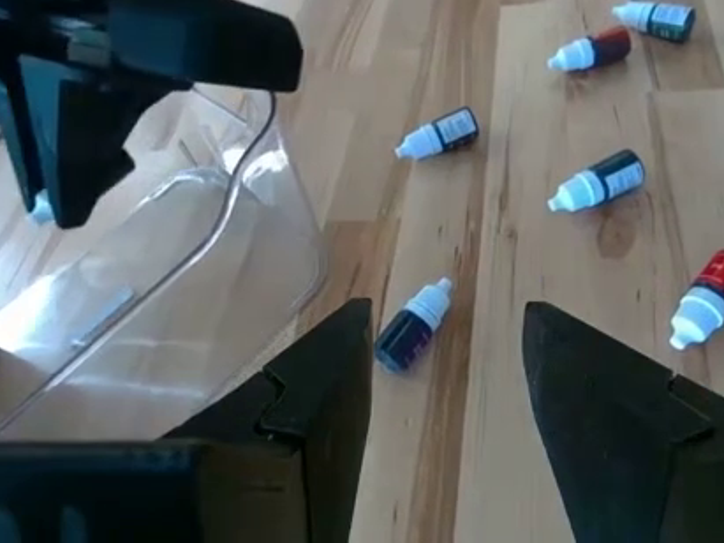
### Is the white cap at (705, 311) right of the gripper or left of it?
right

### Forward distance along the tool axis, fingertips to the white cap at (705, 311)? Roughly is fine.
0.11m

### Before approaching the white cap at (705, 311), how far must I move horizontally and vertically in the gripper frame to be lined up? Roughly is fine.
right 0.11m and down 0.05m

